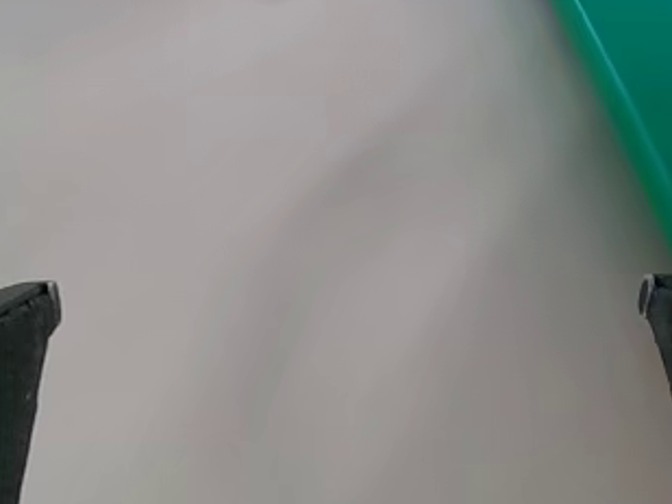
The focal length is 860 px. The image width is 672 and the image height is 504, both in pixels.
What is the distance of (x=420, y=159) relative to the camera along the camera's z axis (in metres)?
0.225

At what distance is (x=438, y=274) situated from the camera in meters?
0.204

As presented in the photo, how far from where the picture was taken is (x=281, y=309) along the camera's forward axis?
0.198 m

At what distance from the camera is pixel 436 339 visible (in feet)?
0.635

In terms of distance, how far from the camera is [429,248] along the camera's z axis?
20.8 centimetres

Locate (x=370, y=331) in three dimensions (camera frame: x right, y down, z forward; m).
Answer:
(0.008, 0.018, 0.195)

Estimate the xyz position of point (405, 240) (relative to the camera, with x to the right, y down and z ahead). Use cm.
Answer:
(1.7, -0.3, 21.0)

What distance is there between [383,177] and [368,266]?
0.028m

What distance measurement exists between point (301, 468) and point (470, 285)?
0.059 metres

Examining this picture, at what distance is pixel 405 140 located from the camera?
9.03 inches

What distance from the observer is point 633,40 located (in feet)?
0.656

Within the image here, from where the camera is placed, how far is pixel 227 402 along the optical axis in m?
0.183

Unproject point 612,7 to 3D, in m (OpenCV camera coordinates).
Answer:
(0.066, -0.059, 0.206)

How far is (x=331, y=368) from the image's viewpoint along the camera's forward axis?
0.621 ft
